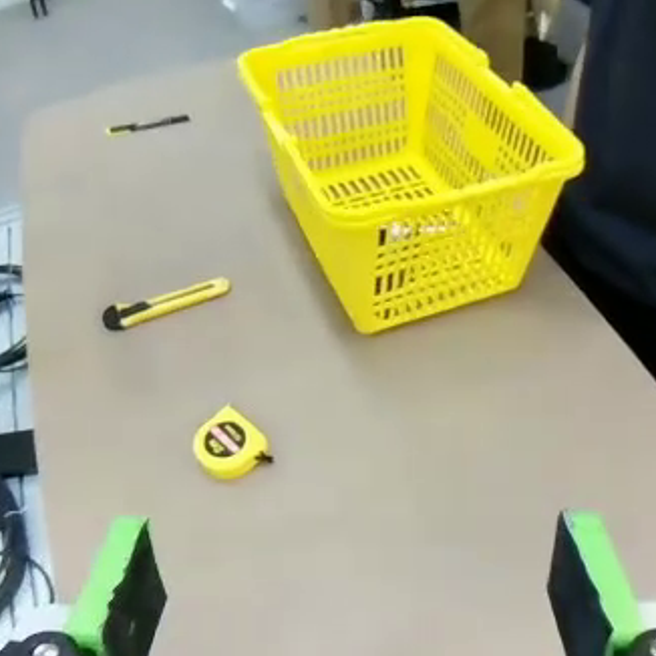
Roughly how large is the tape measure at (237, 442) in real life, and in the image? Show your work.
Physical size ≈ 5.8 cm
Opposite edges: (208, 472), (254, 426)
Size in pixels = √((254 − 208)² + (472 − 426)²) = 65 px
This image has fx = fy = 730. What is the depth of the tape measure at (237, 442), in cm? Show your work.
Distance from the camera = focal length × physical size / size in pixels = 730 × 5.8 / 65 = 65.1 cm
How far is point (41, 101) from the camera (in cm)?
280.0
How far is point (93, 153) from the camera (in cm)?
102.6
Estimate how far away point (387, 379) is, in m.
0.710
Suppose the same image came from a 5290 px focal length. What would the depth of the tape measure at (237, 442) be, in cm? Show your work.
Distance from the camera = focal length × physical size / size in pixels = 5290 × 5.8 / 65 = 472.0 cm
